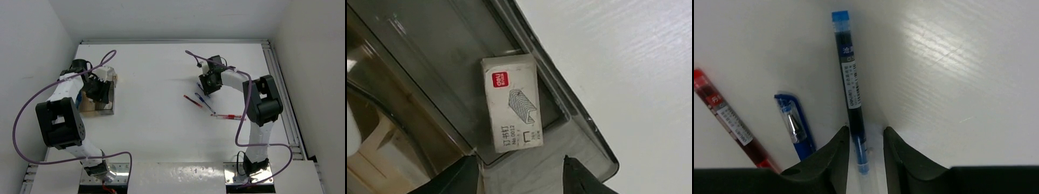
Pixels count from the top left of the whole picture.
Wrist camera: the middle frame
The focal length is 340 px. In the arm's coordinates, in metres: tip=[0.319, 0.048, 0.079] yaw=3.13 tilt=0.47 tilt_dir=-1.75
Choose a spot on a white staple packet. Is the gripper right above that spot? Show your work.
White staple packet: pixel (511, 103)
Going straight down, the gripper lands at: (512, 119)
Error right in the image ≈ 0.000 m
Error up in the image ≈ 0.009 m
Image right, in the arm's axes = (cos(yaw), sin(yaw)) = (cos(3.13), sin(3.13)) = (-1.000, 0.012)
Image up, in the arm's axes = (-sin(yaw), cos(yaw)) = (-0.012, -1.000)
Move = error right × image right + error up × image up = 0.000 × (-1.000, 0.012) + 0.009 × (-0.012, -1.000) = (0.000, -0.009) m
Goal = tip + move = (0.319, 0.048) + (0.000, -0.009) = (0.319, 0.039) m
Length of the move = √(0.000² + (-0.009)²) = 0.009 m
Lined up (within 0.02 m)? 0.009 < 0.02, so yes
